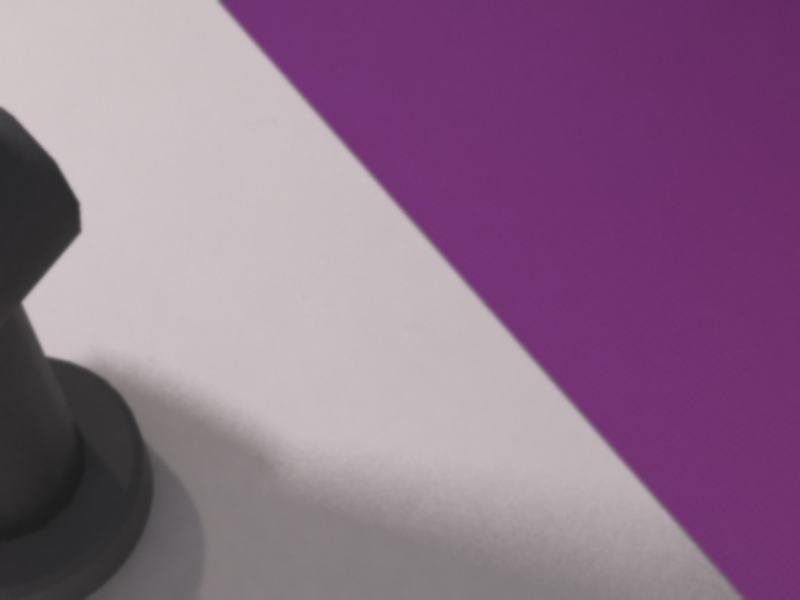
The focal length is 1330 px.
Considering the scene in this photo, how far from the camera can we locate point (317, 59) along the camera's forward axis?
6.660 ft

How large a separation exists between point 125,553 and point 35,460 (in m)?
0.078

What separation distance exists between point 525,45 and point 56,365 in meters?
1.537

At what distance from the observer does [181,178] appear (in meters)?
0.710

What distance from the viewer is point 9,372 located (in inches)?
18.89

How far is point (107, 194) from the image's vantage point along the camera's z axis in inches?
27.74

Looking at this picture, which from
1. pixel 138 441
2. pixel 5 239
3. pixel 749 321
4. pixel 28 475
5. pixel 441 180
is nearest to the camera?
pixel 5 239

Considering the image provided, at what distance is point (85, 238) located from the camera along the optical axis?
68.9 cm

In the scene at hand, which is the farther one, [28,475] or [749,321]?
[749,321]

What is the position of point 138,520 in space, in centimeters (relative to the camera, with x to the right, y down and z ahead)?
(-11.5, 9.7, 58.6)

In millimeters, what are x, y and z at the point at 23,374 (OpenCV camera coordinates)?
(-139, 28, 492)

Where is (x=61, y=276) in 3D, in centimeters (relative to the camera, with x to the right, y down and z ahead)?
(-17.2, -1.2, 67.7)

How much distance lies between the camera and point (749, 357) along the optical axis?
1.745 m

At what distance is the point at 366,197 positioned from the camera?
70.3cm

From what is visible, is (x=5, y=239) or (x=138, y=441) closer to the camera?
(x=5, y=239)

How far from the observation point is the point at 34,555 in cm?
55.9

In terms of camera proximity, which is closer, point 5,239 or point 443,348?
point 5,239

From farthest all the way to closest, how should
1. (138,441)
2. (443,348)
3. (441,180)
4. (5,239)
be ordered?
1. (441,180)
2. (443,348)
3. (138,441)
4. (5,239)

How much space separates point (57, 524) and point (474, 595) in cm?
18.3

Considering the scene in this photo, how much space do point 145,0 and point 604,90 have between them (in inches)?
51.34

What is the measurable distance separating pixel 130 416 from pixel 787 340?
1.324 meters

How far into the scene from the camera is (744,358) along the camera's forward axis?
1745 millimetres

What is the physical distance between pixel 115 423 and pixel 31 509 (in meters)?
0.060
